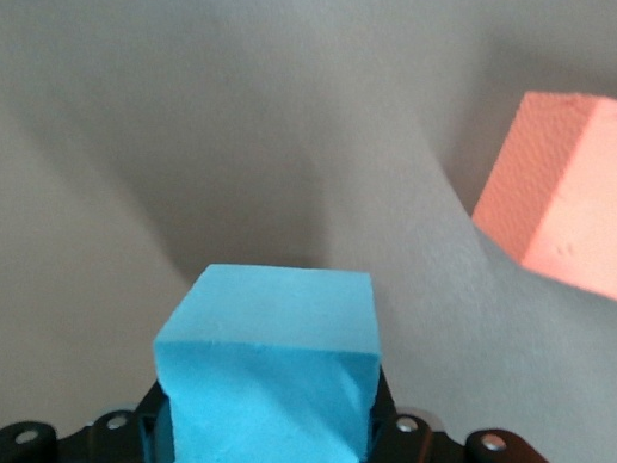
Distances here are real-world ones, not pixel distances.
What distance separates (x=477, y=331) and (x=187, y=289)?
0.146 metres

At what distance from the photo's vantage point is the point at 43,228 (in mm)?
227

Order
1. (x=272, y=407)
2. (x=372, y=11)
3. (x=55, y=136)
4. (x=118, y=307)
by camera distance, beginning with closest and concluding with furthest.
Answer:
(x=272, y=407)
(x=372, y=11)
(x=55, y=136)
(x=118, y=307)

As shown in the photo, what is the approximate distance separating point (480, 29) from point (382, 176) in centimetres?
7.2

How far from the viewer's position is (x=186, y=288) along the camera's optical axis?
0.232 meters

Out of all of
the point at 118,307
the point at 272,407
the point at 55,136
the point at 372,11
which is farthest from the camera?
the point at 118,307

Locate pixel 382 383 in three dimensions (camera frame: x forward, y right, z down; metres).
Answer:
(0.141, 0.022, 0.046)

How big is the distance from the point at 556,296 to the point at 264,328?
0.531ft

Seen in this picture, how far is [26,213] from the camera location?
0.739 feet

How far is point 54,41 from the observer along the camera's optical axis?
20.0 centimetres

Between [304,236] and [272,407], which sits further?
[304,236]

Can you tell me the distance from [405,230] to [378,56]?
79mm

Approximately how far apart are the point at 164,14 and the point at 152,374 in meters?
0.179

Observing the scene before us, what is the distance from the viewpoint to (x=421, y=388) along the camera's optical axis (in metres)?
0.241

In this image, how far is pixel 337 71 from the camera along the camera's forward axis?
197mm

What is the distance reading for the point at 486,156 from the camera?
0.668 feet

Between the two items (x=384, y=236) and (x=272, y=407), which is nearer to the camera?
(x=272, y=407)

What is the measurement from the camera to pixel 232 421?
0.411 ft

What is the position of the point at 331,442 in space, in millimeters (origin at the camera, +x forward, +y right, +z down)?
(125, 6, 57)

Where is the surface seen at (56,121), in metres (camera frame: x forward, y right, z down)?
(0.211, -0.117, -0.051)

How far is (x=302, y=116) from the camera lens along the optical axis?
203 millimetres

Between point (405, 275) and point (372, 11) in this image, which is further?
point (405, 275)

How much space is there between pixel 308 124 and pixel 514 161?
0.087m
